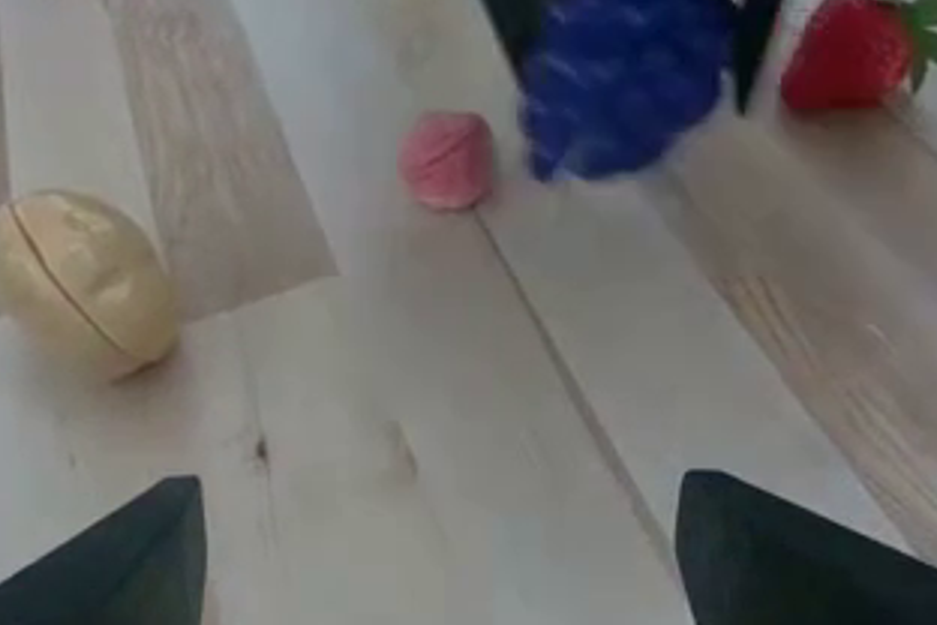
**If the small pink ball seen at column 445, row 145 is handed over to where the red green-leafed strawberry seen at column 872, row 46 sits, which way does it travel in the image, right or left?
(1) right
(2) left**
1

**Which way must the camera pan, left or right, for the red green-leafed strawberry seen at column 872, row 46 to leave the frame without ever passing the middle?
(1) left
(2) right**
1

